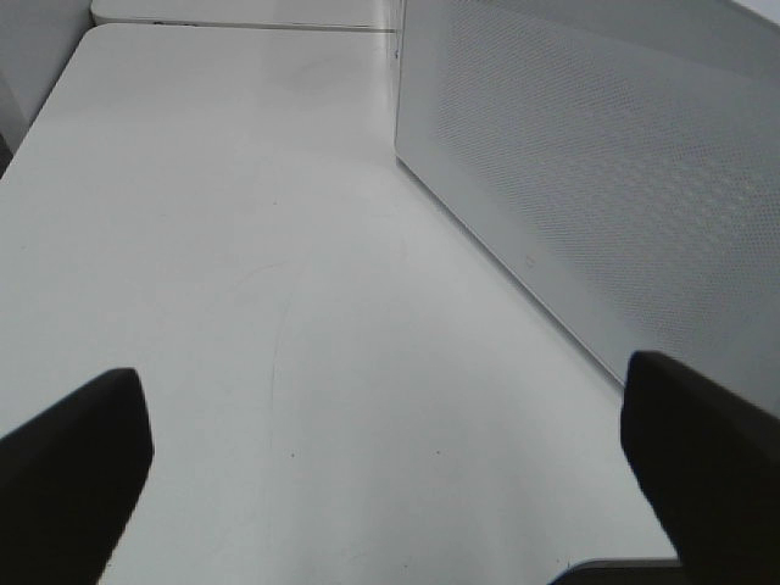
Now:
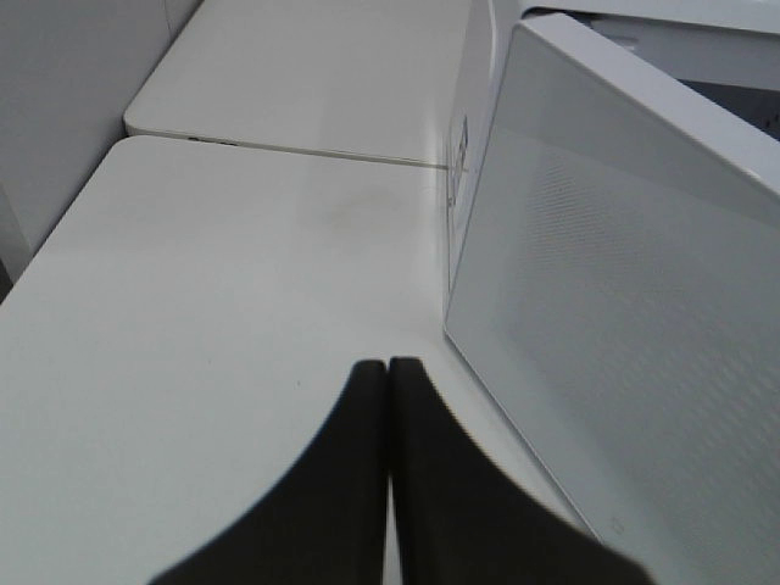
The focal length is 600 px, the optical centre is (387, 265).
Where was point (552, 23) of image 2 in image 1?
out of view
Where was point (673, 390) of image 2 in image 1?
[555, 133]
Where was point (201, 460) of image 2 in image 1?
[200, 263]
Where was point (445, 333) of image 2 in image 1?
[397, 158]
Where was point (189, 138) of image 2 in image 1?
[154, 22]
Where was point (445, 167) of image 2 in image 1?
[393, 30]
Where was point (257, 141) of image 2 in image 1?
[217, 21]
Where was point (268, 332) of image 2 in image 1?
[245, 171]
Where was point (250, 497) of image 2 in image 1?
[243, 284]
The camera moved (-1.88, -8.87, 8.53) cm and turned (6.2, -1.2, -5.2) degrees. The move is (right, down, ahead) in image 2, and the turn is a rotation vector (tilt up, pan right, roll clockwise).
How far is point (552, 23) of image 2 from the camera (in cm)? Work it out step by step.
Match in image 1: out of view, so can't triangulate
Depth by eye ≈ 27.6 cm
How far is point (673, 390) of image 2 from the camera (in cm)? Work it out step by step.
Match in image 1: (555, 133)
Lens distortion: small
Without the rotation = (555, 133) rotated by (-6.2, 1.2, 5.2) degrees = (574, 215)
Parallax in y = 215 - 390 = -175 px
Pixels from centre = 215 - 265 = -50 px
Depth = (focal length · move down - pixels from centre · move ahead) / parallax = (600 · (-8.87) - (-50) · 8.53) / (-175) = (-5322 - (-426.5)) / (-175) = -4895.5 / (-175) = 28.0 cm
